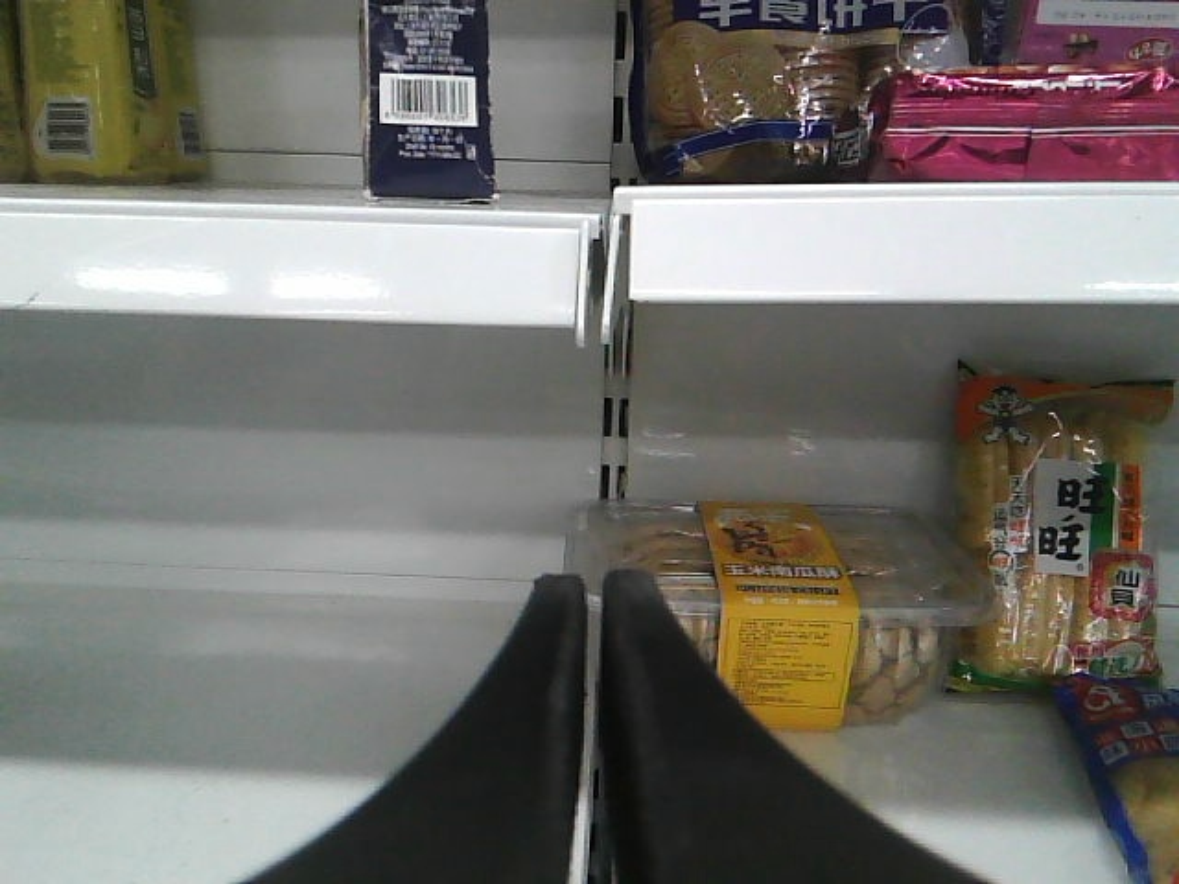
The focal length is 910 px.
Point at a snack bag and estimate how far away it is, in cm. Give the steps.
Pixel: (1050, 450)
Opposite edges: (1050, 679), (1066, 383)
Span in the image = sqrt((1066 - 1050)**2 + (679 - 383)**2) = 296 px
Real span ~ 18.0 cm
Depth = focal length * real span / span in the image = 910 * 18.0 / 296 = 55.3 cm
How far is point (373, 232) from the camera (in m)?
0.26
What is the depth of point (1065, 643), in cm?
55.0
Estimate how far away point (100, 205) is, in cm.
26.4
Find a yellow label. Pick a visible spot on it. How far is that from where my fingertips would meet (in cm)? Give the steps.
Where the fingertips would meet: at (591, 640), depth ~ 12.0 cm
Yellow label: at (787, 593), depth ~ 48.5 cm
Forward = object depth - fingertip depth = 48.5 - 12.0 = 36.5 cm
Right of the fingertips ~ 10.4 cm
Down from the fingertips ~ 6.6 cm
Total distance = sqrt(forward**2 + right**2 + down**2) = sqrt(36.5**2 + 10.4**2 + 6.6**2) = 38.5 cm
